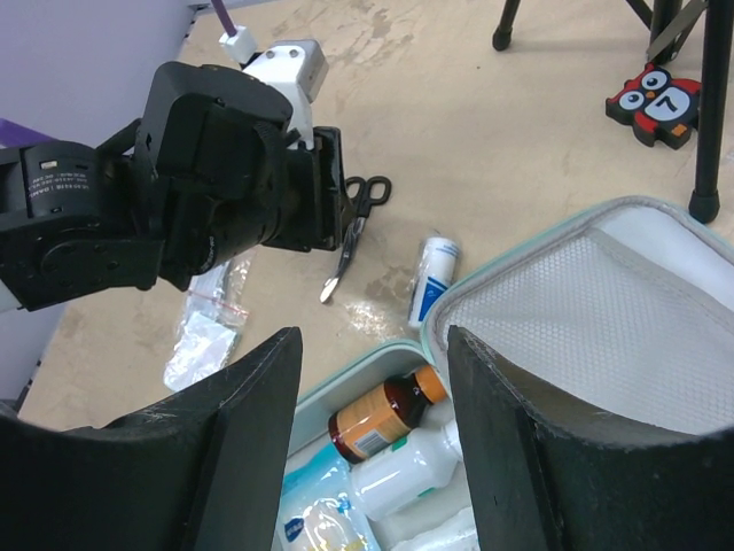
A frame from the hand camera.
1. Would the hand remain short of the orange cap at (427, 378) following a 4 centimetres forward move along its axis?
Yes.
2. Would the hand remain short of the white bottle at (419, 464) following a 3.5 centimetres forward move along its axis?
No.
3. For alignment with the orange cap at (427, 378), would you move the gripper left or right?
Right.
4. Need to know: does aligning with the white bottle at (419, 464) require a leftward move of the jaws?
No.
